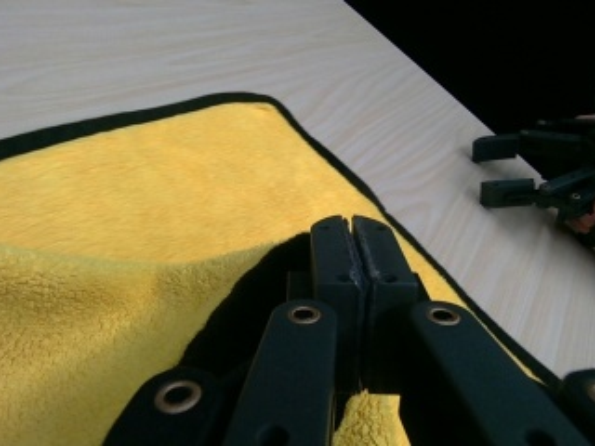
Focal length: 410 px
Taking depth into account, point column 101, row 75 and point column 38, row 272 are 147 millimetres apart.
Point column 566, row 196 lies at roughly 300 millimetres from the camera.
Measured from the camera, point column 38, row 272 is 135 millimetres away.
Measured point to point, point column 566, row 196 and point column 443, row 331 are 299 millimetres apart.
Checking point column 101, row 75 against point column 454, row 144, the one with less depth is point column 101, row 75.
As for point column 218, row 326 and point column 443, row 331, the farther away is point column 218, row 326.
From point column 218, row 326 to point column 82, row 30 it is 211 millimetres.
